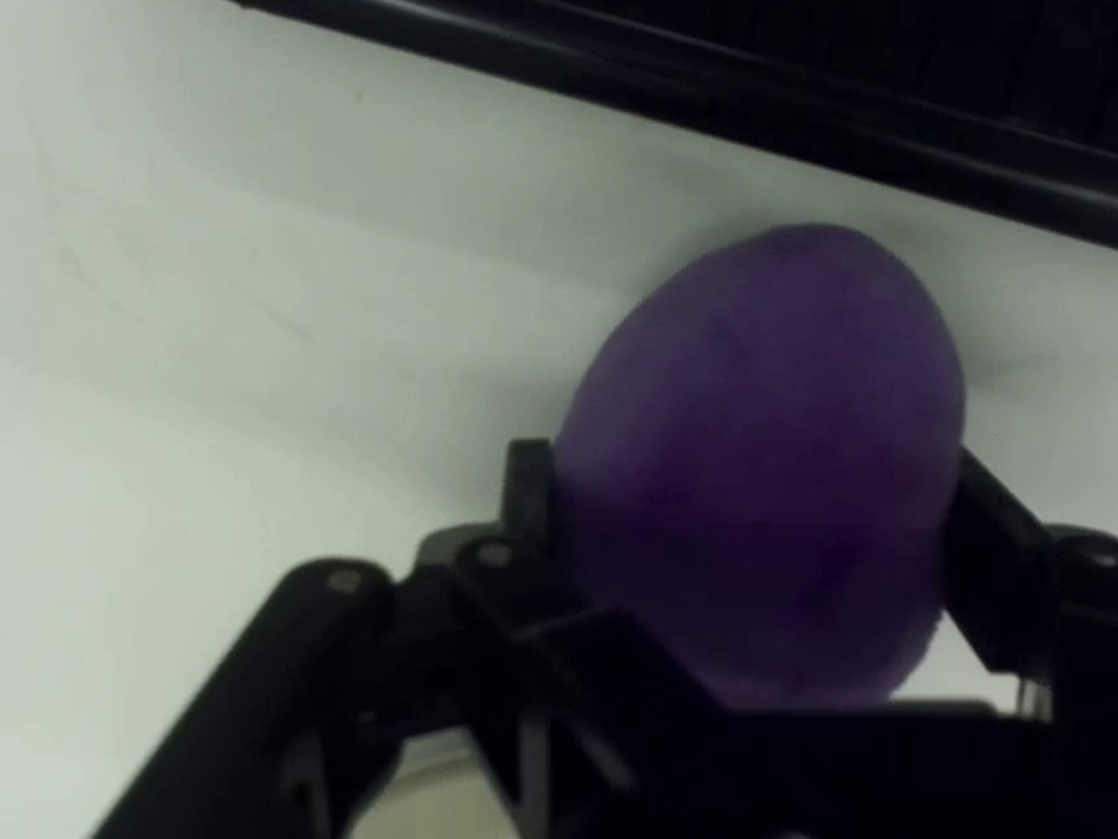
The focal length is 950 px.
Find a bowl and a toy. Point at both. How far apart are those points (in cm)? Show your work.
Bowl: at (438, 799), depth ≈ 16.4 cm
Toy: at (783, 396), depth ≈ 14.3 cm
Offset in the image plane ≈ 8.8 cm
Depth offset = 16.4 - 14.3 = 2.1 cm
Straight-line distance = √(offset in the image plane² + depth offset²) = √(8.8² + 2.1²) = 9.0 cm
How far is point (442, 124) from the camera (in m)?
0.195
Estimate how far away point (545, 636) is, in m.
0.098
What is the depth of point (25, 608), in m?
0.202
